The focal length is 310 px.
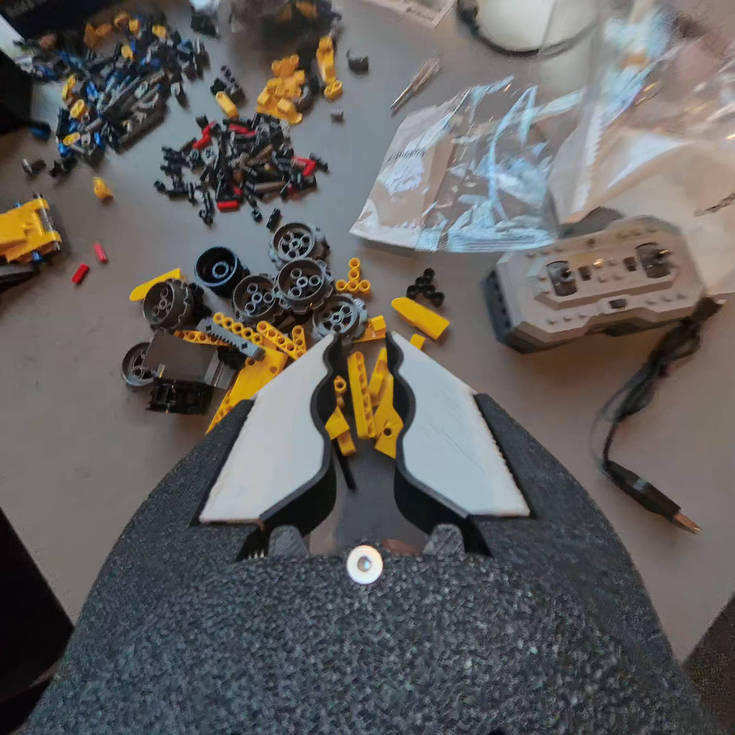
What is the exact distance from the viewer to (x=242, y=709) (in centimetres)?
3.8

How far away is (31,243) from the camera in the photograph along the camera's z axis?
0.230m

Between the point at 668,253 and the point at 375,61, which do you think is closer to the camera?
the point at 668,253

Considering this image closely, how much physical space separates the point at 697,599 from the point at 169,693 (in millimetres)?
248

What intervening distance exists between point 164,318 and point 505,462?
0.217 metres

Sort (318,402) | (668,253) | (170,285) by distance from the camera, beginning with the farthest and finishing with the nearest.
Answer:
(170,285) > (668,253) > (318,402)

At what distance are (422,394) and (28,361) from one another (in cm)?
29.6

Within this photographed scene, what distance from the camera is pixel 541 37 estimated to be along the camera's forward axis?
0.245 metres

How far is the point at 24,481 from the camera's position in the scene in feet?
0.680

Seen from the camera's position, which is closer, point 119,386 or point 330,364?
point 330,364

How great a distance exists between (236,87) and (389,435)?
0.306 m

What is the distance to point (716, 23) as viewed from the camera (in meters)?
0.233

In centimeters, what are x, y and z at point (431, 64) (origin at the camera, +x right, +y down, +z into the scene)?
(5.0, -23.7, 24.2)

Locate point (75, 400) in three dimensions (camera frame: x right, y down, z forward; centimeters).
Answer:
(-20.5, 2.4, 21.7)

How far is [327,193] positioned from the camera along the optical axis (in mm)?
234

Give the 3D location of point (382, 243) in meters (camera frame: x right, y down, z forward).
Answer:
(0.011, -0.089, 0.221)

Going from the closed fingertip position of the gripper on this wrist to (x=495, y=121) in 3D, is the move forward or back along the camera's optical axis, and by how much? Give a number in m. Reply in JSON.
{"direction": "forward", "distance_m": 0.040}

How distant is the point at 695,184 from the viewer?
0.144 meters

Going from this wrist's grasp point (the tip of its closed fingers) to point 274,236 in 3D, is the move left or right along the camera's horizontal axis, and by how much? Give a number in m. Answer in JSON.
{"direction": "left", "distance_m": 0.064}

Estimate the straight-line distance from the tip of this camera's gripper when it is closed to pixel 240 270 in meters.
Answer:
0.117

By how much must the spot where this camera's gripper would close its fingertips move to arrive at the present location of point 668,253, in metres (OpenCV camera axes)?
(0.160, -0.046, 0.010)

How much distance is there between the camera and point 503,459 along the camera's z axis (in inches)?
2.99

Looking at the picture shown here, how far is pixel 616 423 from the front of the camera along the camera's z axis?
0.177 meters

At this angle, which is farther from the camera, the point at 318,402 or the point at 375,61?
the point at 375,61

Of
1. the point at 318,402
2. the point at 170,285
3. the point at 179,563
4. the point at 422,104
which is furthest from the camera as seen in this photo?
the point at 422,104

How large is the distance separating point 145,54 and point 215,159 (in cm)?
14.3

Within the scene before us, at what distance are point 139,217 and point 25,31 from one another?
235 mm
